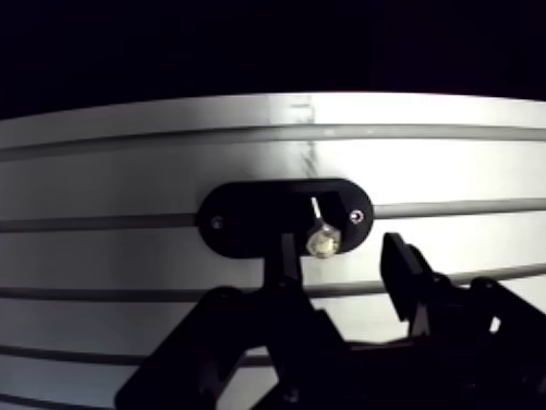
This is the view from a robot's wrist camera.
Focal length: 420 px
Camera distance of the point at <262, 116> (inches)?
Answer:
9.6
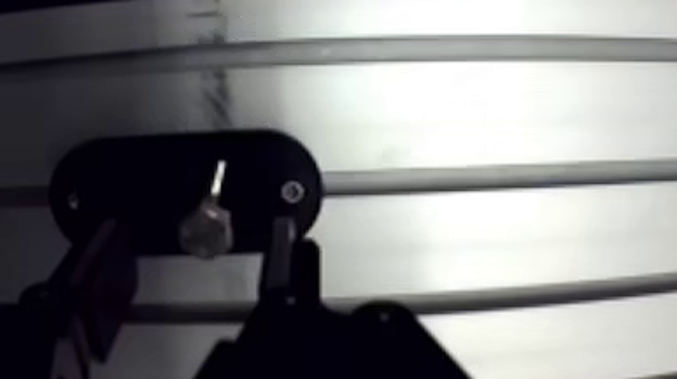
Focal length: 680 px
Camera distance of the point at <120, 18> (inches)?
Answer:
9.4
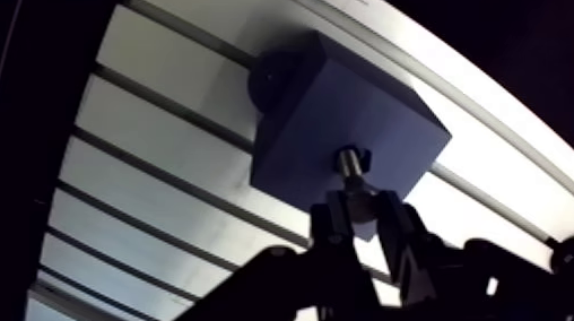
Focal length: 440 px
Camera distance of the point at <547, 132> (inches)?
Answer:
11.0
